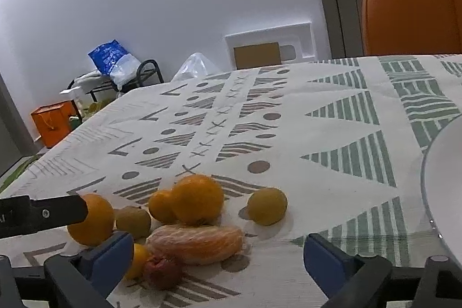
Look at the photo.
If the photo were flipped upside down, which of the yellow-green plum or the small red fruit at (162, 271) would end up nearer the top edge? the small red fruit
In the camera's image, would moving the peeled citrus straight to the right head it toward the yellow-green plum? yes
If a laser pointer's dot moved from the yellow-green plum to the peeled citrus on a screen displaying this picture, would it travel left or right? left
